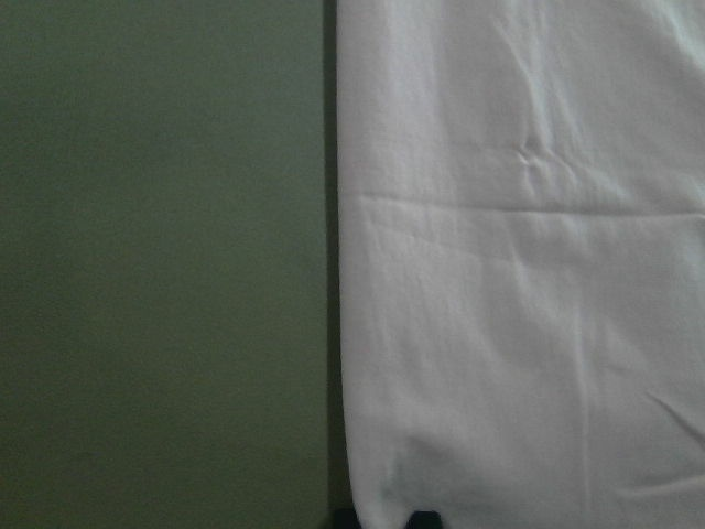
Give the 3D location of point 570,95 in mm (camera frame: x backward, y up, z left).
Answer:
(-186, 63, -79)

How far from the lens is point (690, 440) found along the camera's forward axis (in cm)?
17.5

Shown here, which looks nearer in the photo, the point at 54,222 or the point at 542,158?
the point at 54,222

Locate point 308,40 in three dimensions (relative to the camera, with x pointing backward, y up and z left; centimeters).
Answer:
(-17.3, 7.7, 1.5)

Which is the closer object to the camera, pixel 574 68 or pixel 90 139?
pixel 90 139

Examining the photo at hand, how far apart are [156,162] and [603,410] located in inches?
6.56

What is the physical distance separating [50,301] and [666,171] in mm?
213

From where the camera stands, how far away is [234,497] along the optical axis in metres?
0.150

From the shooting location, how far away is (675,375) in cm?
17.8

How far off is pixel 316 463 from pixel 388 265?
0.065 meters

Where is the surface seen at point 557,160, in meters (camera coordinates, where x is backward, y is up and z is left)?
(-0.182, 0.038, -0.073)

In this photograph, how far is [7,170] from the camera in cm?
15.3

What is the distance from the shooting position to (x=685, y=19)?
0.199 m

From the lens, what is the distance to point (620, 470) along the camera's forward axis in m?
0.170

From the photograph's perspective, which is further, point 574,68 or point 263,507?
point 574,68

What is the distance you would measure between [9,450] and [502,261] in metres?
0.159

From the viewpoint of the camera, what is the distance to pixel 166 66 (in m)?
0.165

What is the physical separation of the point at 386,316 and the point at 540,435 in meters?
0.064

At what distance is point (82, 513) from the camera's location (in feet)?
0.470

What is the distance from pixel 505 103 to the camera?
0.597ft

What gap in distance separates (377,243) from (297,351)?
1.70 inches
